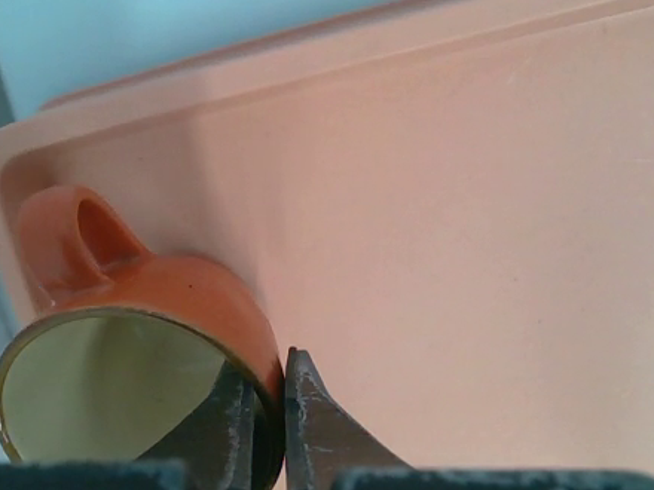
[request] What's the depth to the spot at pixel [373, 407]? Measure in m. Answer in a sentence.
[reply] Measured from the camera, the spot at pixel [373, 407] is 0.182 m away.
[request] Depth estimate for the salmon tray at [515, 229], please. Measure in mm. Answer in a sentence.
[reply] Along the camera's viewing axis, the salmon tray at [515, 229] is 161 mm out.
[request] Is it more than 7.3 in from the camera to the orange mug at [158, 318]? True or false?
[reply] false
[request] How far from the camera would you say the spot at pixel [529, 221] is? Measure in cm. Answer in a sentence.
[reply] The distance from the camera to the spot at pixel [529, 221] is 16.0 cm.
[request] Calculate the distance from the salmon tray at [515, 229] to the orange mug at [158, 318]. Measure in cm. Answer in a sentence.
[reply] A straight line from the salmon tray at [515, 229] to the orange mug at [158, 318] would be 10.0 cm long.
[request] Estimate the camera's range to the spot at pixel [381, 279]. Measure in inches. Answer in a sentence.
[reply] Measured from the camera, the spot at pixel [381, 279] is 6.6 in away.
